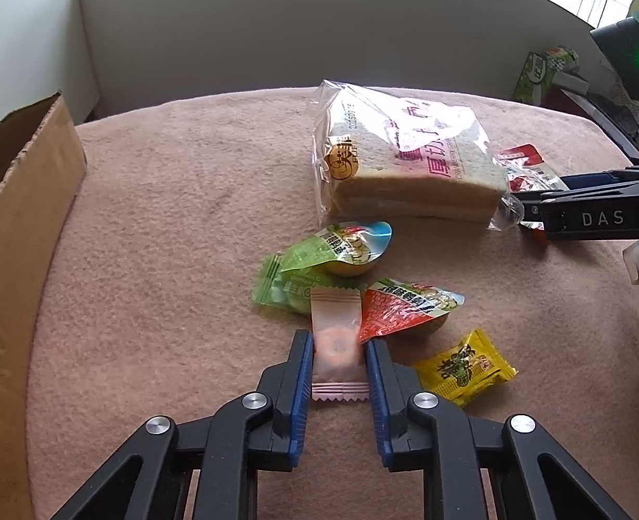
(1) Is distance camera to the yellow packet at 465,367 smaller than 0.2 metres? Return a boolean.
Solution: True
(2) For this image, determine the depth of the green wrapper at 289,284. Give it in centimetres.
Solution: 14.0 centimetres or so.
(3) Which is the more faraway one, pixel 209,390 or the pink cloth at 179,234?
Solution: The pink cloth at 179,234, by depth.
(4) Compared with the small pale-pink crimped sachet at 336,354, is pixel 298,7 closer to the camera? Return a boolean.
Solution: False
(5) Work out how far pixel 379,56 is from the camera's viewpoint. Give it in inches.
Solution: The camera is 24.8 inches from pixel 379,56.
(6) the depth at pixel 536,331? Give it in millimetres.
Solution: The depth is 134 millimetres.
